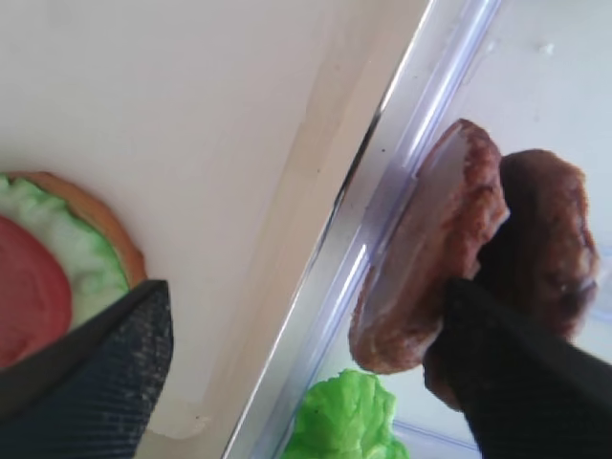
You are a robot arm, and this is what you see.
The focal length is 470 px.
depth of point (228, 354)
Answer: 23.6 centimeters
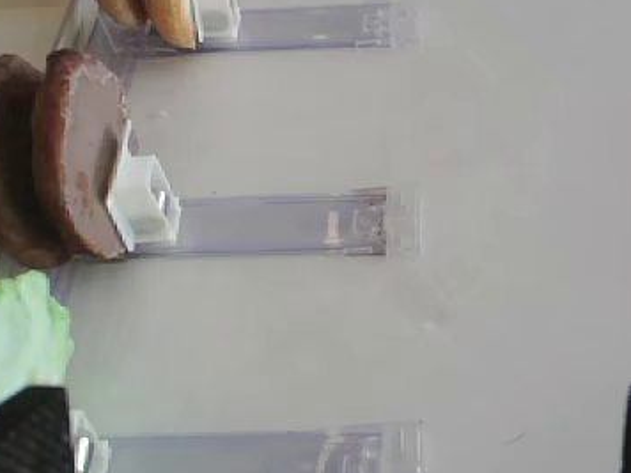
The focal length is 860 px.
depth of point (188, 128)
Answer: 47.1 centimeters
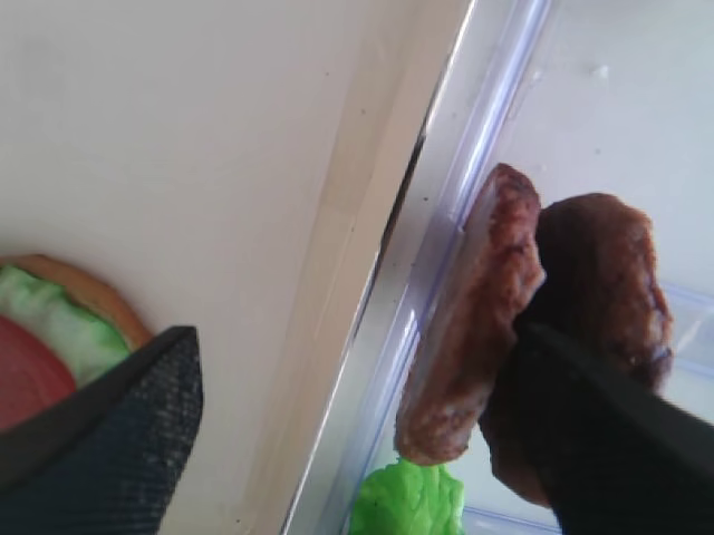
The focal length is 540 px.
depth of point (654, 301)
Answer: 12.5 centimeters
